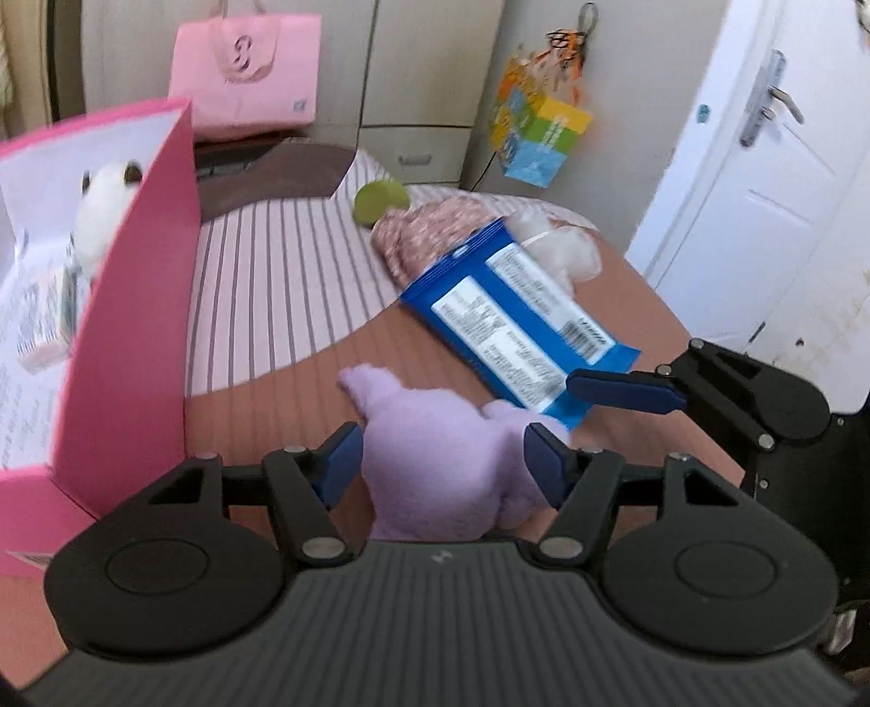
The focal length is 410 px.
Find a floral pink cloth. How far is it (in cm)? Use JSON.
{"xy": [409, 241], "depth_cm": 24.9}
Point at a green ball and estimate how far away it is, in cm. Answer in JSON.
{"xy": [381, 194], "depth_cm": 30.4}
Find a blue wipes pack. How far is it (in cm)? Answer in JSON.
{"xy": [484, 298], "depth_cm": 23.4}
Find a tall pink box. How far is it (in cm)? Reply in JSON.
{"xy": [119, 447], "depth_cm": 8.7}
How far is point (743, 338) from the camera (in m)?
1.128
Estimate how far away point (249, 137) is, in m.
0.700
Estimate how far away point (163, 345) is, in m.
0.153
